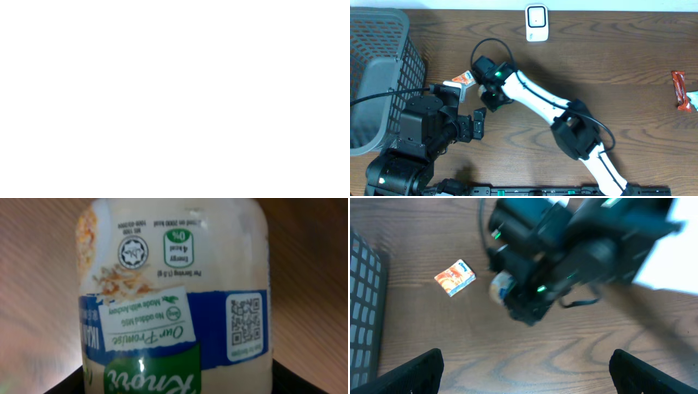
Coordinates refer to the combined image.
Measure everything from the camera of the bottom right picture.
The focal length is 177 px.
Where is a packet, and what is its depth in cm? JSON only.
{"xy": [455, 278], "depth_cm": 38.8}
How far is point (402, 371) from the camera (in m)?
0.07
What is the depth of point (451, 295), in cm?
40.7
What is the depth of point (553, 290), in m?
0.22
